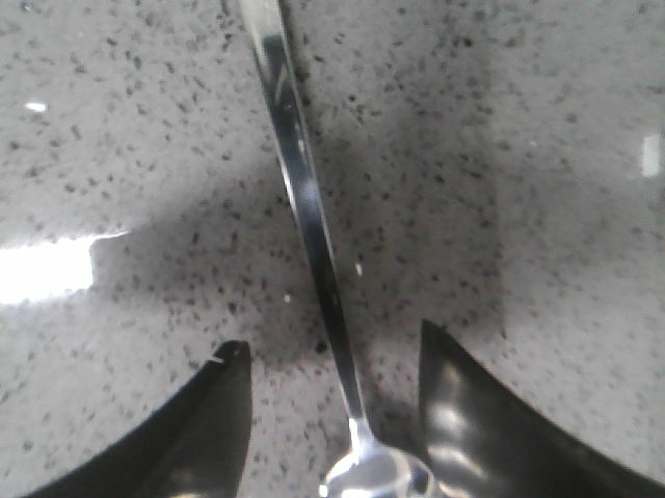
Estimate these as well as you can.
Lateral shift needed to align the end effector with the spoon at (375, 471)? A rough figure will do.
Right by 1 cm
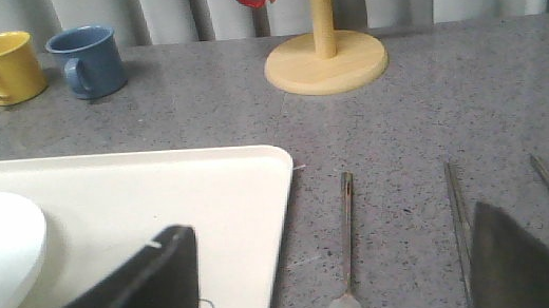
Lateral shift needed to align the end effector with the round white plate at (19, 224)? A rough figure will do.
Left by 25 cm
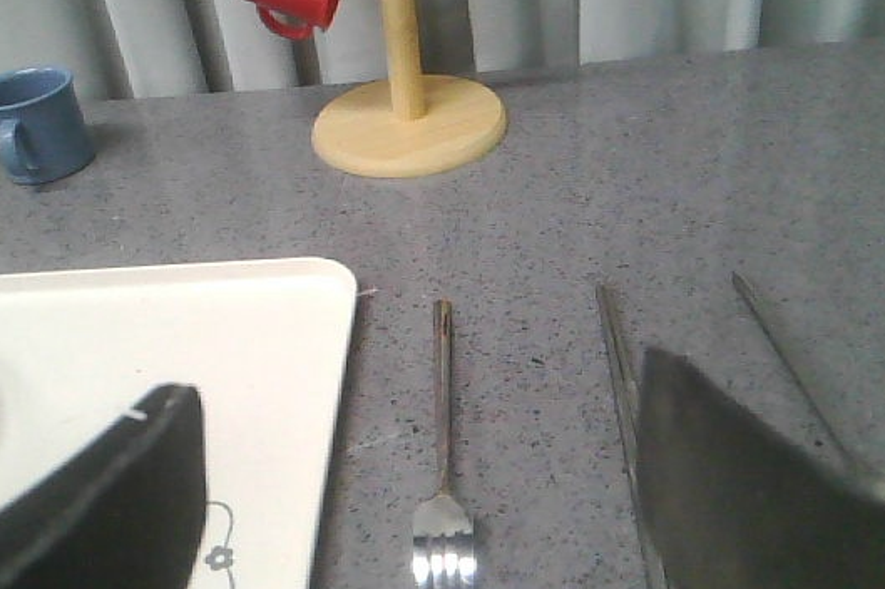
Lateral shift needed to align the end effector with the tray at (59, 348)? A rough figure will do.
Left by 20 cm
